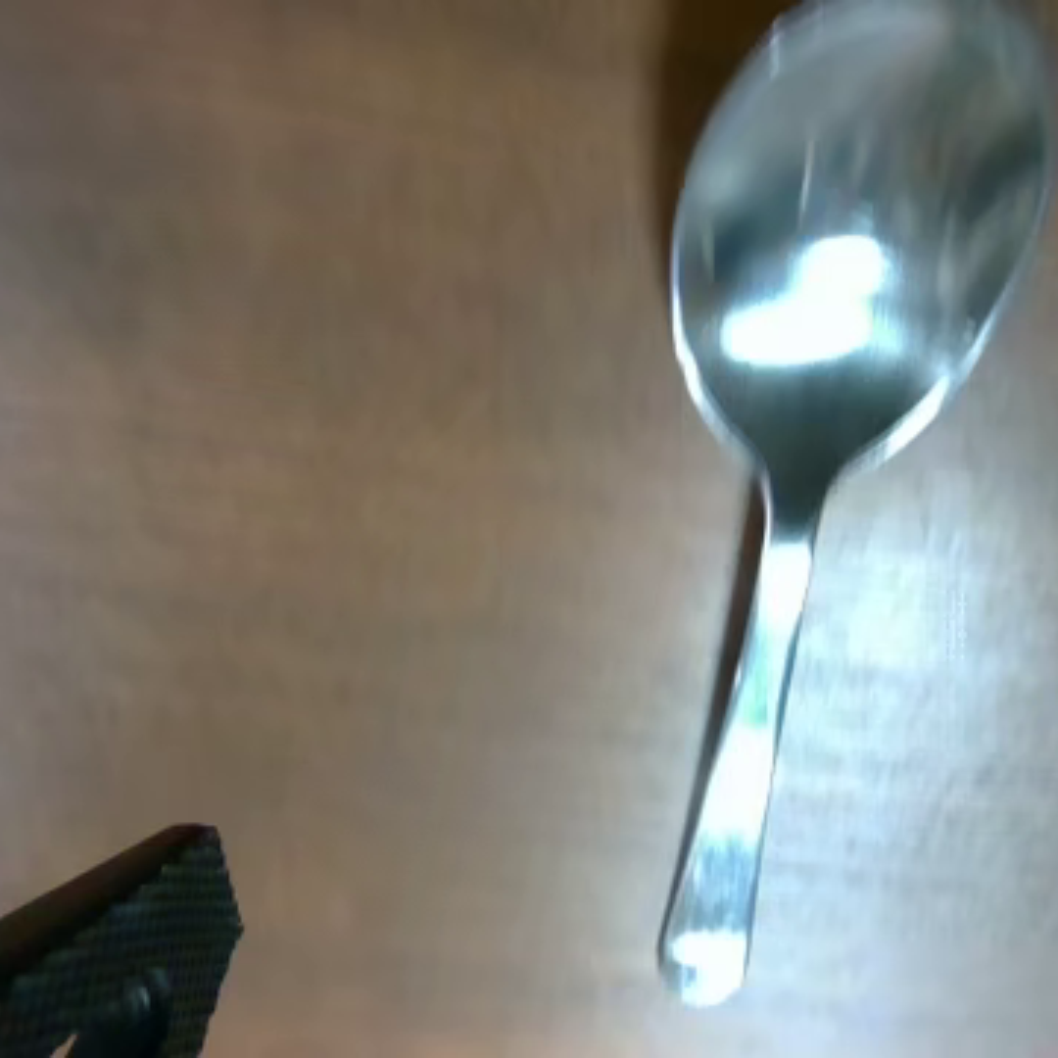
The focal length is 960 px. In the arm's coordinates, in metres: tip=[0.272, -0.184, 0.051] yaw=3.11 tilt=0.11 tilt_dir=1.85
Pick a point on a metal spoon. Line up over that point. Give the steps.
Metal spoon: at (839, 280)
Spot straight below the gripper: (664, 552)
Offset right in the picture ≈ 0.022 m
Offset up in the picture ≈ 0.046 m
Picture right, in the arm's axes = (cos(yaw), sin(yaw)) = (cos(3.11), sin(3.11)) = (-1.000, 0.032)
Picture up, in the arm's axes = (-sin(yaw), cos(yaw)) = (-0.032, -1.000)
Move = offset right × picture right + offset up × picture up = 0.022 × (-1.000, 0.032) + 0.046 × (-0.032, -1.000) = (-0.023, -0.045) m
Goal = tip + move = (0.272, -0.184) + (-0.023, -0.045) = (0.249, -0.229) m
Length of the move = √((-0.023)² + (-0.045)²) = 0.051 m
Lined up to begin with (within 0.02 m)? 0.051 ≥ 0.02, so no
